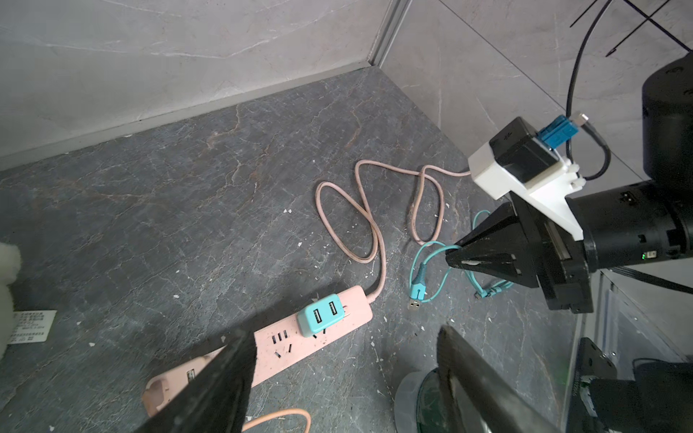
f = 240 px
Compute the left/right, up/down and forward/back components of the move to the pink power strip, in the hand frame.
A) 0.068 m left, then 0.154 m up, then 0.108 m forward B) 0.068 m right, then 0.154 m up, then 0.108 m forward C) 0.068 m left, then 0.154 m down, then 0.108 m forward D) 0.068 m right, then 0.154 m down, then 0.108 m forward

C)

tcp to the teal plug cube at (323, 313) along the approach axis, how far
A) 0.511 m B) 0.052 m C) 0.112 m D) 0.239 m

C)

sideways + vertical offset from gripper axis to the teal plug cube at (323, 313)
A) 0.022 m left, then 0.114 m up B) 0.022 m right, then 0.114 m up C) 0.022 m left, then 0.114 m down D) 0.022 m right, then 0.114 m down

C)

